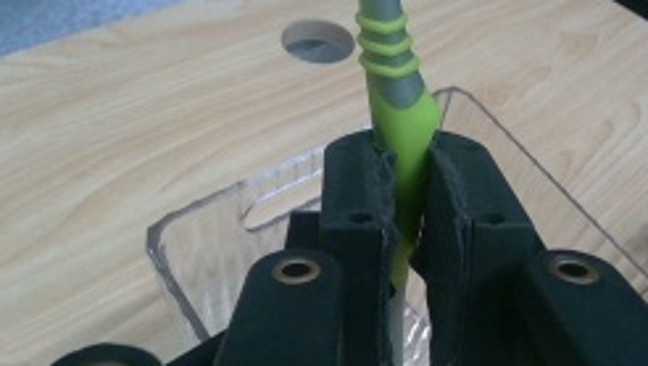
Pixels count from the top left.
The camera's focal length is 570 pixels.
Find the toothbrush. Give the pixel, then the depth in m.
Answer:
(399, 90), 0.096 m
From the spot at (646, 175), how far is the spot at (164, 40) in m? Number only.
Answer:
0.311
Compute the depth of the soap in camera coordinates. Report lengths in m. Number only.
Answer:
not in the image
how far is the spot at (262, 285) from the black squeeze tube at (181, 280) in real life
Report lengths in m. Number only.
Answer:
not found
